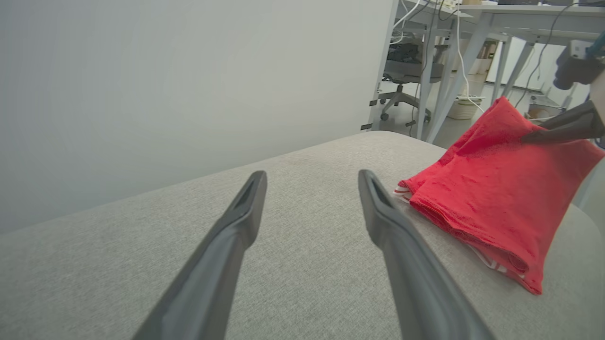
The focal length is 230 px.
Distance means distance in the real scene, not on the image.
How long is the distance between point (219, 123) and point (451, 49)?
1.359m

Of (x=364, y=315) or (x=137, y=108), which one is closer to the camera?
(x=364, y=315)

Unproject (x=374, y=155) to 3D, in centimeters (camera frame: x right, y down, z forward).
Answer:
(14.9, -1.3, 47.7)

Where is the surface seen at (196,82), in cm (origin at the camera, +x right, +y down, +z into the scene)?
(-21.7, -16.3, 47.4)

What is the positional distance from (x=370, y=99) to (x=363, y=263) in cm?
66.8

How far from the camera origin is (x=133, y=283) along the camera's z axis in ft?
0.606

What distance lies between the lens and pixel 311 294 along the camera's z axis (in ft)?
0.640

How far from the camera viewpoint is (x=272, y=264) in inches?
8.50

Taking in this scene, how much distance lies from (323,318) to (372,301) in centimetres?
4.7

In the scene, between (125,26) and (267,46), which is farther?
(267,46)

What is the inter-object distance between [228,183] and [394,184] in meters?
0.258

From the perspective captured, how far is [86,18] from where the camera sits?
33.4 cm

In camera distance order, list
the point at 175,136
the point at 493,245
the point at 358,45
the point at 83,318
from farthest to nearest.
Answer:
the point at 358,45 > the point at 175,136 > the point at 493,245 > the point at 83,318

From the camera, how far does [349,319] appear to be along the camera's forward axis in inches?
7.12

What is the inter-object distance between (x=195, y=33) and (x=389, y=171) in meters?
0.447

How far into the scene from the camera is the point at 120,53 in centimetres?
38.1

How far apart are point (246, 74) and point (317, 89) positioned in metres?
0.213

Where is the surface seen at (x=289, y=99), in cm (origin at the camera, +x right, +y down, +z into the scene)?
(-3.2, -16.5, 61.3)

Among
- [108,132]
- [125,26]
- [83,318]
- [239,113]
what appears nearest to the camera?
[83,318]

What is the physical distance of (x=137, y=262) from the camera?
20.2 centimetres

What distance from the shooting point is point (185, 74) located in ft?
1.492

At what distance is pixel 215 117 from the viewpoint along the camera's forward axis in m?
0.528

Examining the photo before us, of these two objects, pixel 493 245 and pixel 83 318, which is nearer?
pixel 83 318
